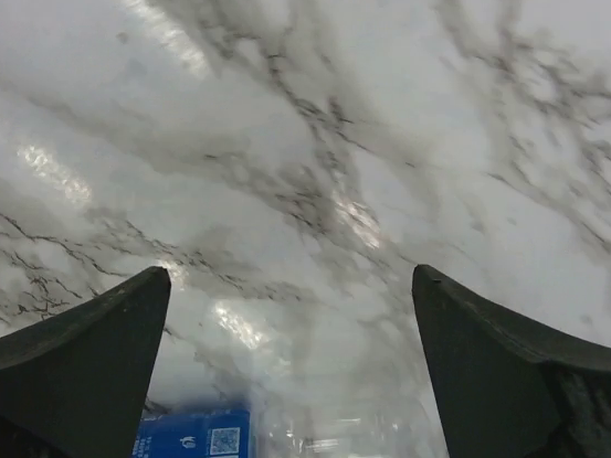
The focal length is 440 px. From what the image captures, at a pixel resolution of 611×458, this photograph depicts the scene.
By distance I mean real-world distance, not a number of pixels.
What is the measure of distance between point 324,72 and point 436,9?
0.213 feet

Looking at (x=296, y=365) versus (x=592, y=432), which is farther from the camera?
(x=296, y=365)

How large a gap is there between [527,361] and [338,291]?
181 mm

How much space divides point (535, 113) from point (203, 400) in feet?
0.821

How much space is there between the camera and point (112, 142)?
21.4 centimetres

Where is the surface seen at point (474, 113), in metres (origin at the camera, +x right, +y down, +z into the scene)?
(0.091, -0.062, 0.230)

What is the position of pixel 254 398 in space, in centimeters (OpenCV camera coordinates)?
(-3.1, 10.2, 26.3)

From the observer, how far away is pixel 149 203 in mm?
224

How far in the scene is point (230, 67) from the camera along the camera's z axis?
8.28 inches

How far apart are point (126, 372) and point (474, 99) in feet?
0.682

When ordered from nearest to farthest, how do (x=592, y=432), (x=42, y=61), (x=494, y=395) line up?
(x=592, y=432) < (x=494, y=395) < (x=42, y=61)

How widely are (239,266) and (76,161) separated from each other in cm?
9.8

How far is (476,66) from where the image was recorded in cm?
22.3

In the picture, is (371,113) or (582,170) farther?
(582,170)

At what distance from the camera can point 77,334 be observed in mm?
89

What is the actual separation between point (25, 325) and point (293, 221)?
15.6 centimetres

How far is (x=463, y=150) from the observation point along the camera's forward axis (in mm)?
235

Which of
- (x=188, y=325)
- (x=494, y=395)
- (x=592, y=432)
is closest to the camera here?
(x=592, y=432)

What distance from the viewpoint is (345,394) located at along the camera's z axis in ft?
0.884

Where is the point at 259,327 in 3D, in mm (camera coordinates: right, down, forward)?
(-27, 56, 250)

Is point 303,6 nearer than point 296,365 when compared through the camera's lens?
Yes

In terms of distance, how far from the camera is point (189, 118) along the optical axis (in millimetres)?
215

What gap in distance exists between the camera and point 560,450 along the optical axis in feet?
0.213
